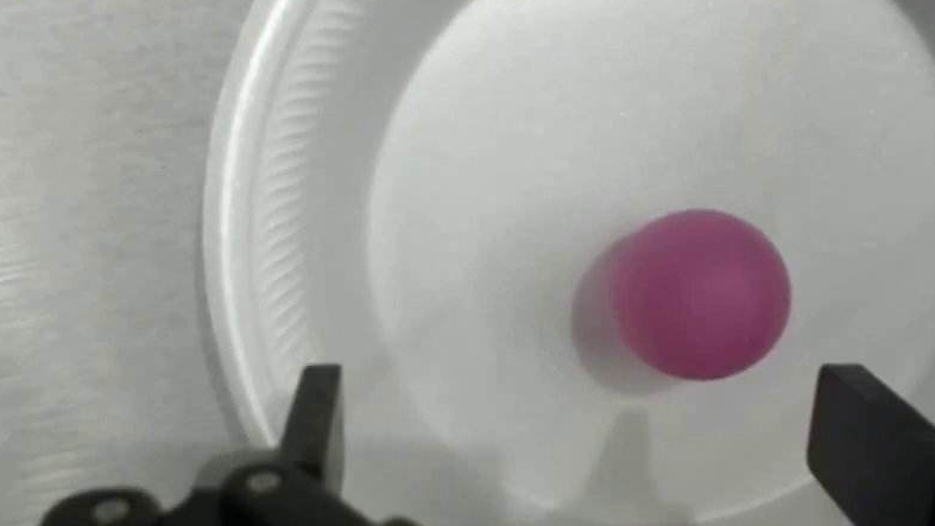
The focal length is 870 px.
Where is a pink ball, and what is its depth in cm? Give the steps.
Location: (701, 295)
Edge pixels: (616, 329), (783, 262)
Size in the image = sqrt((783 - 616)^2 + (329 - 262)^2) = 180 px
True size: about 3.8 cm
Distance = focal length * true size / size in the image = 870 * 3.8 / 180 = 18.4 cm
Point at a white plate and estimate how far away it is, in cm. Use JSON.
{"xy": [544, 80], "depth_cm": 20.5}
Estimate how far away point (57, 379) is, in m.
0.214
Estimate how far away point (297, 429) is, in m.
0.131
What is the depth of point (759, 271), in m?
0.183
